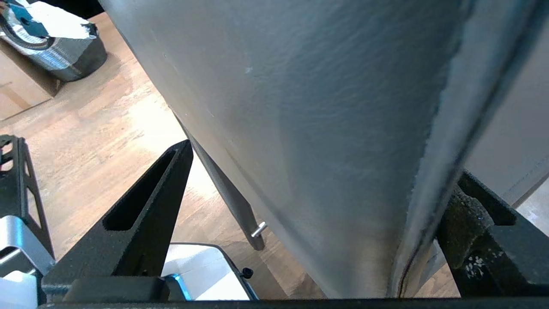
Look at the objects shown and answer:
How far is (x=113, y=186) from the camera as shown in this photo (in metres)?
1.040

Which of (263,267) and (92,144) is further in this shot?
(92,144)

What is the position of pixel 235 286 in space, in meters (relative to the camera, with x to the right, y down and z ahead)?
(-0.084, 0.275, 0.580)

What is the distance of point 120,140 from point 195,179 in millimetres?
466

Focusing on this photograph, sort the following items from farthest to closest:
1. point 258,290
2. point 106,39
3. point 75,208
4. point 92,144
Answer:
point 106,39, point 92,144, point 75,208, point 258,290

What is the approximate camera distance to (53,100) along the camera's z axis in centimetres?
153.1

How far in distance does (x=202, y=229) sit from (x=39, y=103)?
4.432 ft

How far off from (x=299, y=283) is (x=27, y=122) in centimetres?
164.5

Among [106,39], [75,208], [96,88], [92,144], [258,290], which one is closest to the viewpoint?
[258,290]

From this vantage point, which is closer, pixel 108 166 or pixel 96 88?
pixel 108 166

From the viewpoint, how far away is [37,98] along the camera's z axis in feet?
4.855

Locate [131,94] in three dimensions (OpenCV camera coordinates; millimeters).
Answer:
(-735, -317, 1400)

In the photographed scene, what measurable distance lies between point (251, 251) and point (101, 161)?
2.589 ft

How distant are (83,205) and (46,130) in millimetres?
640

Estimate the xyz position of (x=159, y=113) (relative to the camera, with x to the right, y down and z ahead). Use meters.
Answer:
(-0.533, -0.198, 1.260)

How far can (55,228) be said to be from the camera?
0.966 metres

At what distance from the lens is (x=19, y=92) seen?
1420mm

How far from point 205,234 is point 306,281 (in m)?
0.341

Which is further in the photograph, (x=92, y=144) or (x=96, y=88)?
(x=96, y=88)

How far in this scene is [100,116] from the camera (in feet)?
4.393

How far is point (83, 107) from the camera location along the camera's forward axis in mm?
1418

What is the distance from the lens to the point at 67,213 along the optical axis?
99.9 cm

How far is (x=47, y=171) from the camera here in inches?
45.89
